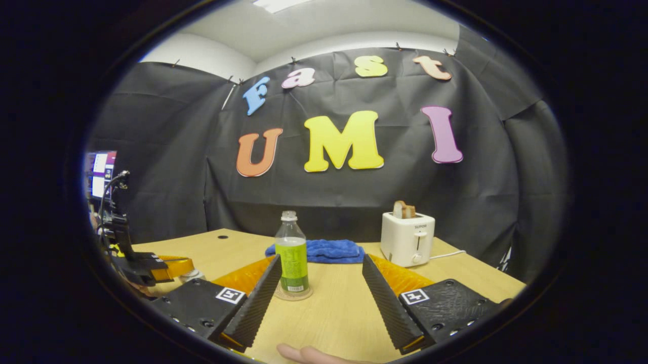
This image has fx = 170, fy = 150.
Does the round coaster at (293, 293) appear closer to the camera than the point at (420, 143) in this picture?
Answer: yes
